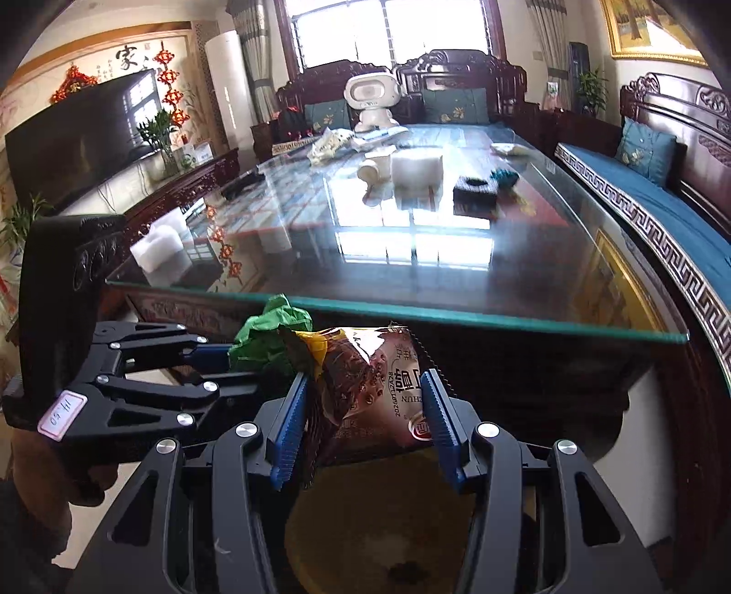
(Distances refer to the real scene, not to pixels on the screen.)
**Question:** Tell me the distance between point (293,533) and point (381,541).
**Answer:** I get 0.166 m.

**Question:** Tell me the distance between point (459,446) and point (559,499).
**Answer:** I get 0.034 m.

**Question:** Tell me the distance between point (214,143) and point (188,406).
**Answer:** I get 3.030 m.

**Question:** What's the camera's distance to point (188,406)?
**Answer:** Around 0.105 m.

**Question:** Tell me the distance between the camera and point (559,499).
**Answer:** 0.043 m or so.

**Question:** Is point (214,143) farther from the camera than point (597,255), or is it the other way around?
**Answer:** It's point (214,143).

